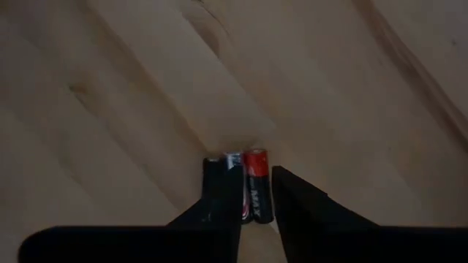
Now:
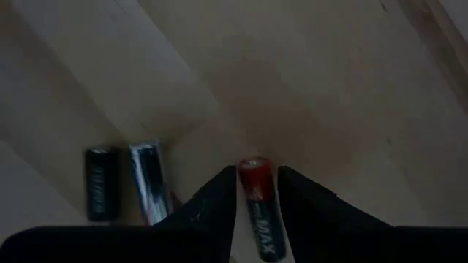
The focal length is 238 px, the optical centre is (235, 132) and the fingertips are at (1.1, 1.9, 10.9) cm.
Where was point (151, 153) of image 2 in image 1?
[238, 158]
